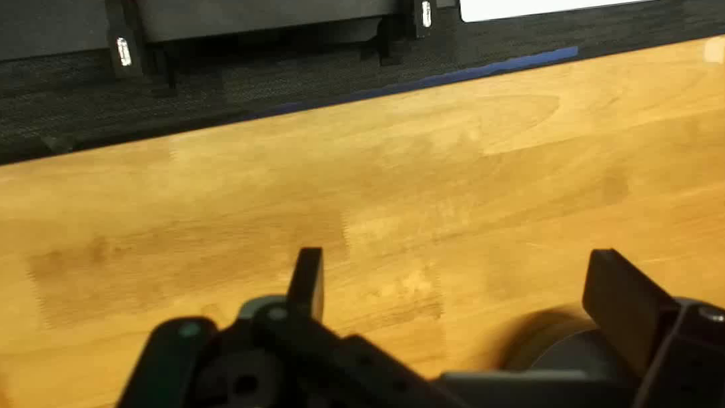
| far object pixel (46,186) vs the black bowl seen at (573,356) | the black bowl seen at (573,356) |
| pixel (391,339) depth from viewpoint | 49 cm |
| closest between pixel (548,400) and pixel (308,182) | pixel (548,400) |
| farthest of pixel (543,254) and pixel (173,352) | pixel (543,254) |
